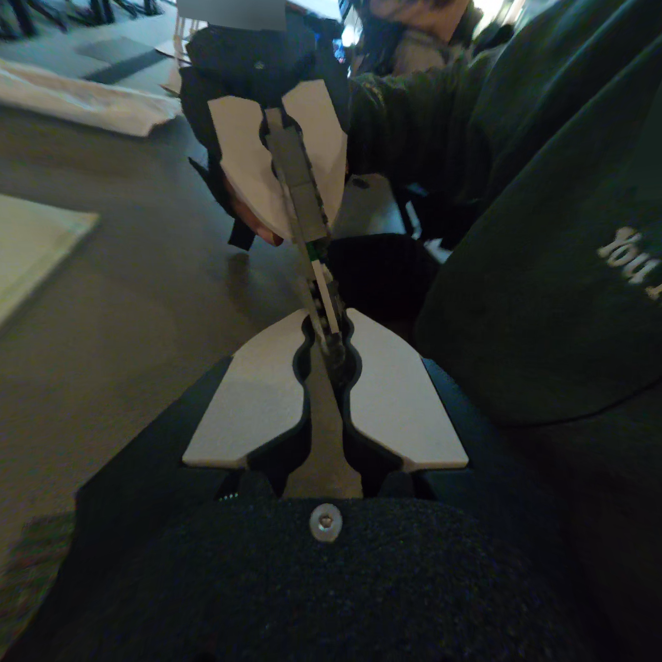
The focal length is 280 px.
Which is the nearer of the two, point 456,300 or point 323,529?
point 323,529

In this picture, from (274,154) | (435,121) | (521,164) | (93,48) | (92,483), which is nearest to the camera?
(274,154)

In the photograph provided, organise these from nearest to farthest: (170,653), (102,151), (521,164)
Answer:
(170,653) < (521,164) < (102,151)

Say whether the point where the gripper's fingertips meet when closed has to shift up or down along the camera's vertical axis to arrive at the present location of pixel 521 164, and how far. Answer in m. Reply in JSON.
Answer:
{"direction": "up", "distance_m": 0.139}

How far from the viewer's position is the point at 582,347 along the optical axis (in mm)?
161

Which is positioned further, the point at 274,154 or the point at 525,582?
the point at 274,154

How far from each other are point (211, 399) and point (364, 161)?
12.17 inches

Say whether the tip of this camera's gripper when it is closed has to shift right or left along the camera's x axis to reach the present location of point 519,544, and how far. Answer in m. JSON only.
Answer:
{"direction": "right", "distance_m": 0.035}

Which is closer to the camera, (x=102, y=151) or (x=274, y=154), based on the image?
(x=274, y=154)

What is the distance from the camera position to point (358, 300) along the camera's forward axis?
11.52 inches

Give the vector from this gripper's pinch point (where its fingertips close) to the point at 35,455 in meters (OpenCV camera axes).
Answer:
(-0.166, 0.080, 0.013)

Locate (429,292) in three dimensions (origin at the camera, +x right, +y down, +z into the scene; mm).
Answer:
(106, -42, 301)

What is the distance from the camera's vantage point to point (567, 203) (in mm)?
193

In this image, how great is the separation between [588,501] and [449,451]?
0.13m

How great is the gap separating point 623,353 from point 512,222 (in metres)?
0.12

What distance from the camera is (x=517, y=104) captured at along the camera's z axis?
0.838 ft

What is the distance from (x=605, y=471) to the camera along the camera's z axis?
132 millimetres

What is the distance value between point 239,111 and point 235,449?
16.8cm

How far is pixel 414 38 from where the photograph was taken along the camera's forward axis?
106.8 cm

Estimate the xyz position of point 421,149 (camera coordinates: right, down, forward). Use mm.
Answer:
(103, -206, 315)

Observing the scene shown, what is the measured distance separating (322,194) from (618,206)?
0.590ft

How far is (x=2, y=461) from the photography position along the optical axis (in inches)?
5.97

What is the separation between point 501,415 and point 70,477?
10.13 inches

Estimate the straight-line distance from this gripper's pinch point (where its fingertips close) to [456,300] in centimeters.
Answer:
15.9

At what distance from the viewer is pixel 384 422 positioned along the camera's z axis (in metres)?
0.07

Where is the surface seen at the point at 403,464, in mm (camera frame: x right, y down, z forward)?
(17, 30, 63)

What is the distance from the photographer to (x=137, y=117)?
365 mm
